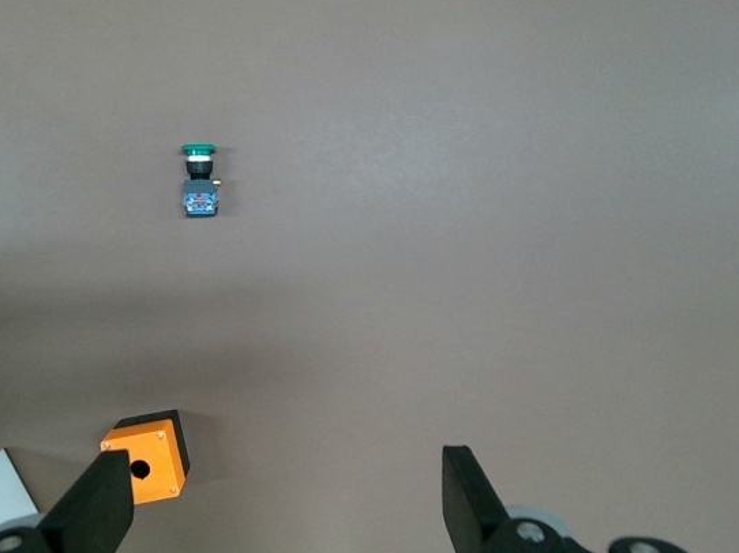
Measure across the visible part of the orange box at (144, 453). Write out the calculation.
Real size ≈ 9.5 cm
Edge pixels: (137, 417), (154, 500)
Size in pixels = √((154 - 137)² + (500 - 417)²) = 85 px
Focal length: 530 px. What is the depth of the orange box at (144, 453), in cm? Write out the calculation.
Distance = focal length · real size / size in pixels = 530 · 9.5 / 85 = 59.2 cm
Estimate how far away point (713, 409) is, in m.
0.667
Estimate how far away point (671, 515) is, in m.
0.680
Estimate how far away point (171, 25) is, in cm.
58.7
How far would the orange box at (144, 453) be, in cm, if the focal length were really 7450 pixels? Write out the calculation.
Distance = focal length · real size / size in pixels = 7450 · 9.5 / 85 = 832.6 cm
